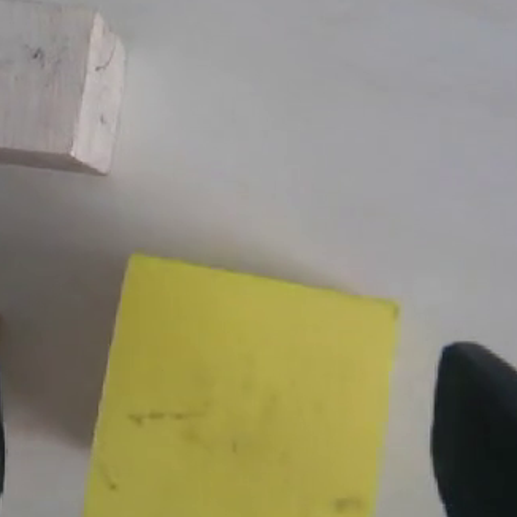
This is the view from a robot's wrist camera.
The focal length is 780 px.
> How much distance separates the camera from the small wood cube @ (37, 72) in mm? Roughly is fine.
206
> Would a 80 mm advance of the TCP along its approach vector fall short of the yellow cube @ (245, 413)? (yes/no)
no
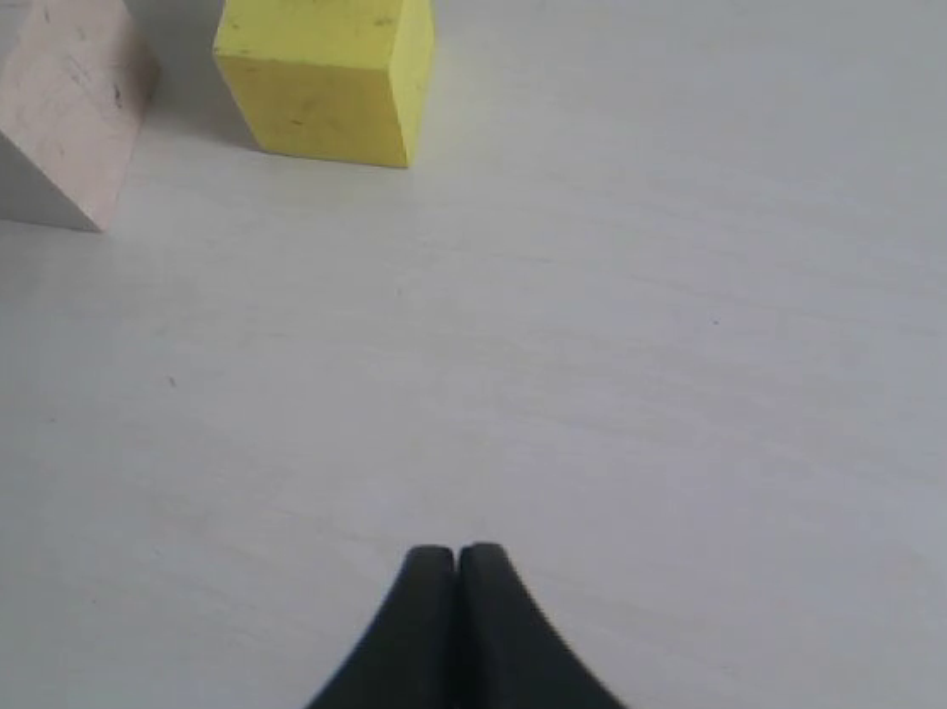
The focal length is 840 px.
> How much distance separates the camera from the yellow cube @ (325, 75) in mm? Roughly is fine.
279
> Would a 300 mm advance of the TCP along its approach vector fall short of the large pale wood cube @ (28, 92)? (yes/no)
no
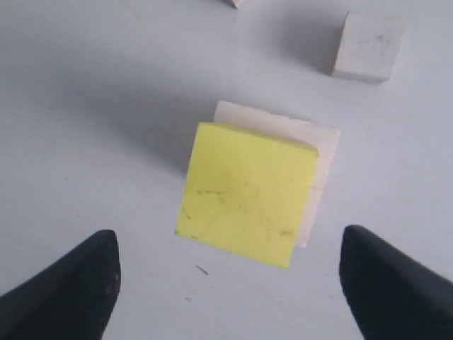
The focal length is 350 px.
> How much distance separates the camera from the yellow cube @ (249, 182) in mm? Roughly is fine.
169
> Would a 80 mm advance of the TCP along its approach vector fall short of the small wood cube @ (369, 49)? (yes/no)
yes
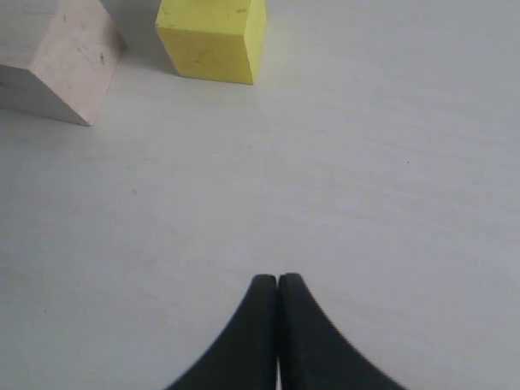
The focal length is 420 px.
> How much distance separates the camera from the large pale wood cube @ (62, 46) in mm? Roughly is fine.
271
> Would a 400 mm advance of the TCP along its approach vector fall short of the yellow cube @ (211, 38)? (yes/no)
no
